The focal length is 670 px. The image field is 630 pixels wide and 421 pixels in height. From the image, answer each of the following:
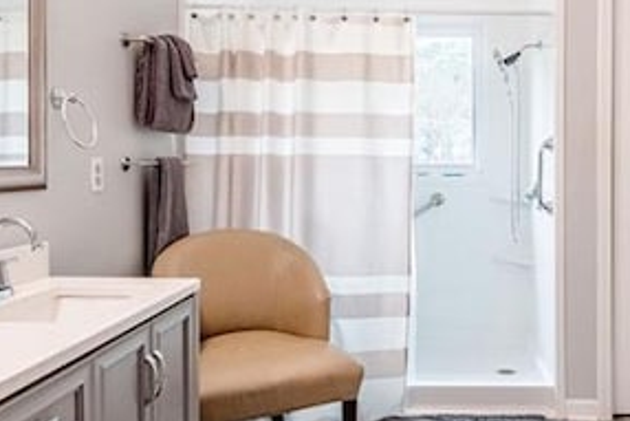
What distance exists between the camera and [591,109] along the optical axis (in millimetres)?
2741

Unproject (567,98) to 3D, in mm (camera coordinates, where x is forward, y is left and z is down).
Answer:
(2761, -1094, -486)

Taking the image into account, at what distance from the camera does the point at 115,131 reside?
2.42 meters

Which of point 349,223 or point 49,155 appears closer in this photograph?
point 49,155

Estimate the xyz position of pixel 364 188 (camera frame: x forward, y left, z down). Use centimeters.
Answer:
(287, -22, -10)

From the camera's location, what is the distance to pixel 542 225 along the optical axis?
3.29 meters

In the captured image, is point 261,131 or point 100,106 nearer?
point 100,106

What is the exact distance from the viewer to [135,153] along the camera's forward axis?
8.46ft

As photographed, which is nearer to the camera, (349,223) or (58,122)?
(58,122)

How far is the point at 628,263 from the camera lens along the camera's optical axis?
2757 millimetres

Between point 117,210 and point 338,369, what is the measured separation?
926mm

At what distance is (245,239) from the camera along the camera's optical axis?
2720 millimetres

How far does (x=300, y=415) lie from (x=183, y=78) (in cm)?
150

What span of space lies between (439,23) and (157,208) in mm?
1979

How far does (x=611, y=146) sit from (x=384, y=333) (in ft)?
4.15

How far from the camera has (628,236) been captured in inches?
108

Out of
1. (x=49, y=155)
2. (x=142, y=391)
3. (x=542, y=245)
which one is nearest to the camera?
(x=142, y=391)

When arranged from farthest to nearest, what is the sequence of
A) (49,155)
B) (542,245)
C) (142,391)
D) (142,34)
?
(542,245)
(142,34)
(49,155)
(142,391)

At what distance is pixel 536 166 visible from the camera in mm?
3546

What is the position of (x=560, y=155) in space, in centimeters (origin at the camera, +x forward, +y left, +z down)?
(277, -106, -24)

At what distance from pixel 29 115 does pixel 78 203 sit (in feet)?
1.20

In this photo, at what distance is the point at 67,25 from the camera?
6.85 ft

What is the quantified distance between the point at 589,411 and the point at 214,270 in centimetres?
168
